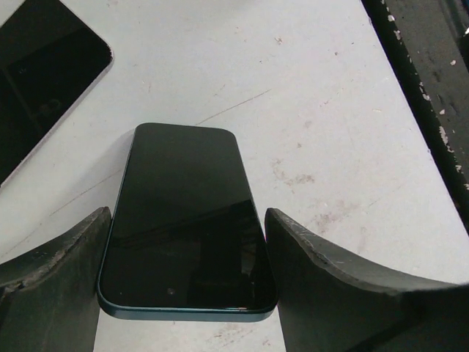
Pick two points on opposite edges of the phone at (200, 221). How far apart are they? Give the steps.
Actual span ~ 6.7 cm
Edge pixels: (113, 220), (259, 223)
Span in the image = sqrt((259 - 113)**2 + (223 - 220)**2) = 146 px
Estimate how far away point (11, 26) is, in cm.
21.4
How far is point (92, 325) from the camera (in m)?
0.099
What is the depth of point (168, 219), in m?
0.145
